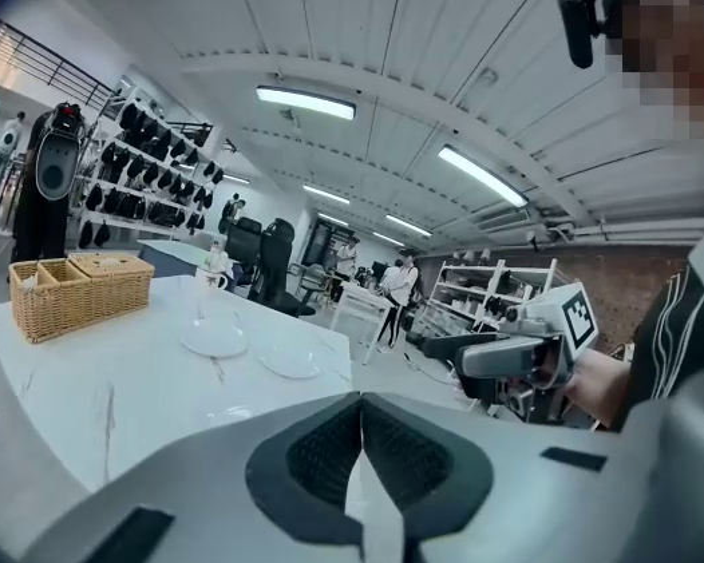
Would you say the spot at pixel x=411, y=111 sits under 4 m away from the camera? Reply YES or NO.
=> YES
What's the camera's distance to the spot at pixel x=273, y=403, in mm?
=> 292 mm
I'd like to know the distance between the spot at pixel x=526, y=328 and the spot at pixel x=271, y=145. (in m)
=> 4.990 m
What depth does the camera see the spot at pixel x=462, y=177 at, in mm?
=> 2670 mm
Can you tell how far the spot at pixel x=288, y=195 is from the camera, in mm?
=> 5002 mm
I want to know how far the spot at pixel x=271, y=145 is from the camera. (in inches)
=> 145.7 in
